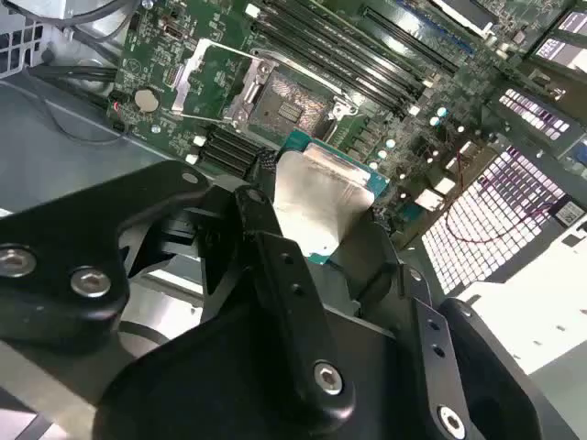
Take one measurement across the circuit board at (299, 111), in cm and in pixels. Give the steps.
Actual size ≈ 32.7 cm
Edge pixels: (109, 111), (481, 111)
Apparent size = 481 − 109 = 372 px
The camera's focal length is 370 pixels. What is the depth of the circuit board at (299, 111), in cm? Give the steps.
Depth = focal length × actual size ÷ apparent size = 370 × 32.7 ÷ 372 = 32.5 cm
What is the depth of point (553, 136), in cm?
23.0
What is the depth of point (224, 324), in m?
0.070
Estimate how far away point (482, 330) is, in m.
0.102
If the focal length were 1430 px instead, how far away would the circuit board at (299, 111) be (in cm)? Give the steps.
Depth = focal length × actual size ÷ apparent size = 1430 × 32.7 ÷ 372 = 125.7 cm
